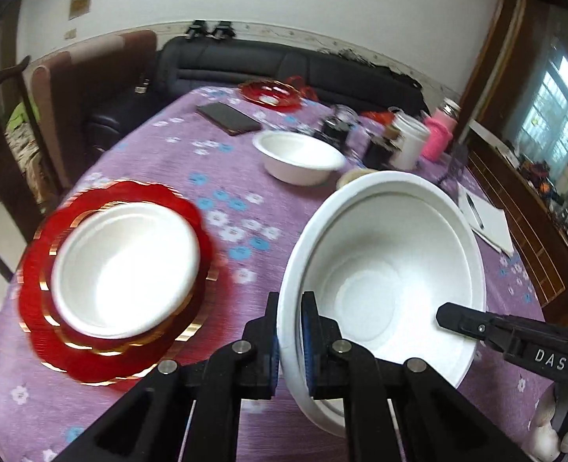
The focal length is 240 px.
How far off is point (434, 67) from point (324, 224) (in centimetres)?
197.7

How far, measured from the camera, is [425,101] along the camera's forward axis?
1419 mm

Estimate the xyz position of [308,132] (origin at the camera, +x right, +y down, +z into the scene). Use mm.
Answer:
(51, -207, 477)

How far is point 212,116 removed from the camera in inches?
17.55

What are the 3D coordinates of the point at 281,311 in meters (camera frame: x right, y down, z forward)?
(-0.001, 0.032, 0.093)

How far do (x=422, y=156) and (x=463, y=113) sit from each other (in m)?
1.25

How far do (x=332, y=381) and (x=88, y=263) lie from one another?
201 millimetres

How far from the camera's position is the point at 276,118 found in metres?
0.50

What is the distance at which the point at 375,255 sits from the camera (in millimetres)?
159

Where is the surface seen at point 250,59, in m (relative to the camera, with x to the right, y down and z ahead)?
(-0.203, -1.012, 1.155)

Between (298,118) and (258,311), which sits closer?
(258,311)

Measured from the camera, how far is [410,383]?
56 millimetres

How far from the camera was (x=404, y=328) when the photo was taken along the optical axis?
0.15 m

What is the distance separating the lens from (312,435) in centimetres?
13.9

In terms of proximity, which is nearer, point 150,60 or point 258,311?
point 258,311

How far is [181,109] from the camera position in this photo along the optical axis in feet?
1.47

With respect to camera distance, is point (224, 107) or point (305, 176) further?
point (224, 107)

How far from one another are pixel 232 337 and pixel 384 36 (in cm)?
185.2

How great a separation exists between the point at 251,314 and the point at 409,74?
188.2 cm

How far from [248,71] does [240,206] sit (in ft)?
4.22

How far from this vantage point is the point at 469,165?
1116 mm

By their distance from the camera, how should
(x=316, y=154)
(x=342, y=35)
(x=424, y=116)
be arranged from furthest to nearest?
1. (x=342, y=35)
2. (x=424, y=116)
3. (x=316, y=154)

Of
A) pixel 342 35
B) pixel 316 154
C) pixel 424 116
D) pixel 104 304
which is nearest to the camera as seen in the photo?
pixel 104 304
